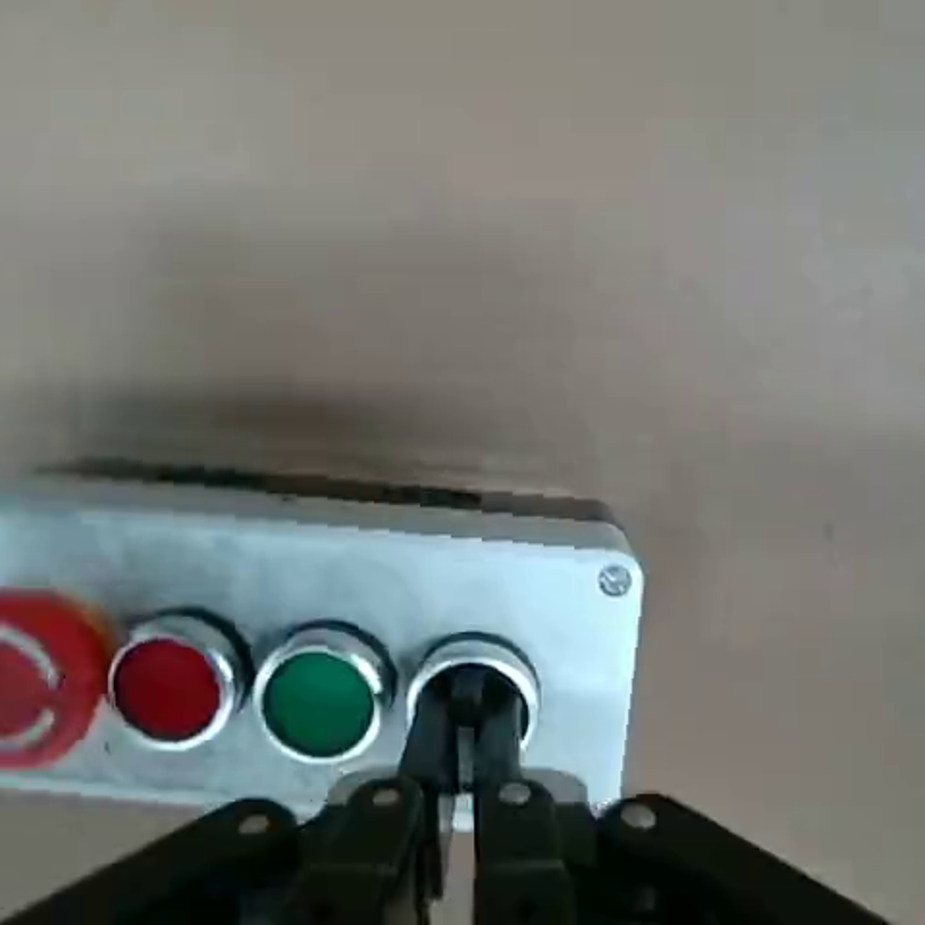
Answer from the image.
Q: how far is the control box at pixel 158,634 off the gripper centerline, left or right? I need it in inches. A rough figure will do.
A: 3 inches to the left.
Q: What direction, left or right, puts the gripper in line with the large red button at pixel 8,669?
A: Left.
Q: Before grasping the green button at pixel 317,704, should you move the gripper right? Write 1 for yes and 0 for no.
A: 0
